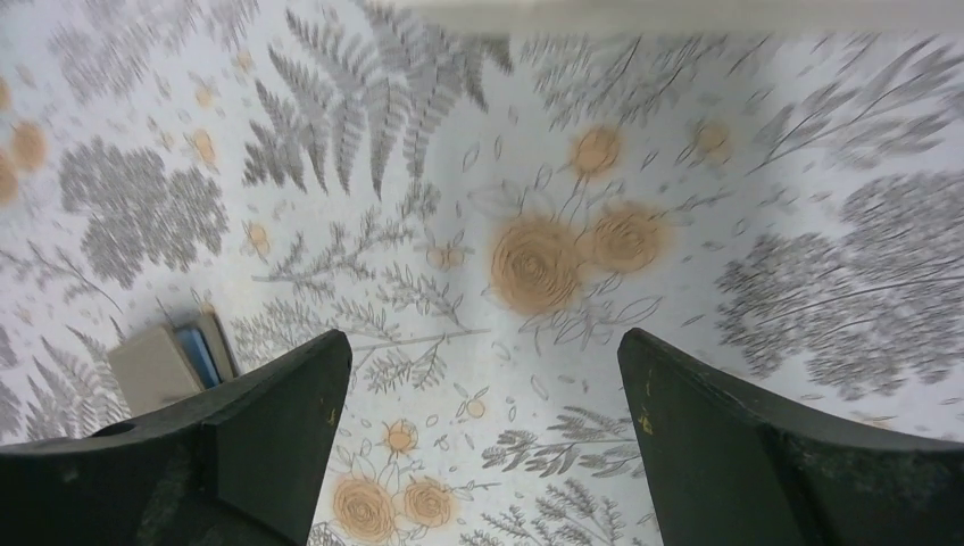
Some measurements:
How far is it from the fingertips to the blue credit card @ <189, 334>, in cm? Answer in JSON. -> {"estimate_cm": 21.5}
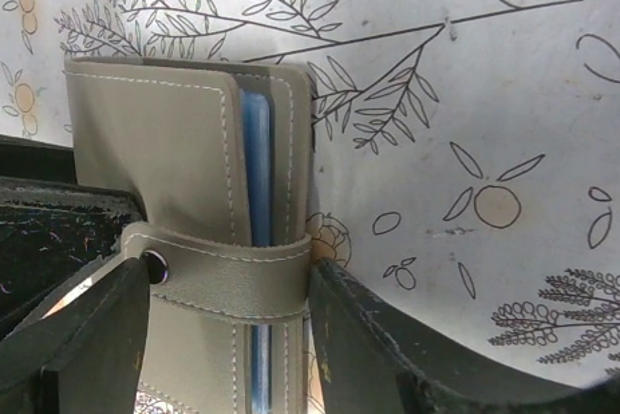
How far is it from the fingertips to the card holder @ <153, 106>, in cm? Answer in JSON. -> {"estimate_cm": 4.6}
